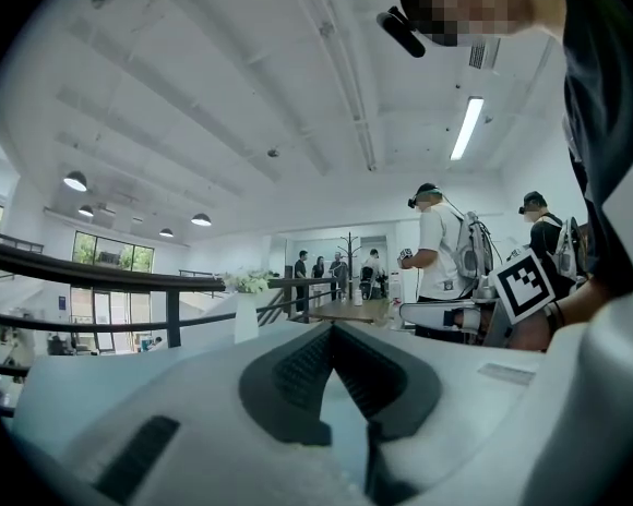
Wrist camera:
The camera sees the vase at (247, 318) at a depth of 0.59 meters.
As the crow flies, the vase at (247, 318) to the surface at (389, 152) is 3.80 meters.
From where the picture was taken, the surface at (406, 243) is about 3.15 meters away.
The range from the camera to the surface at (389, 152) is 2.93 meters.
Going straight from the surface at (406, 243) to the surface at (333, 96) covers 3.05 meters.
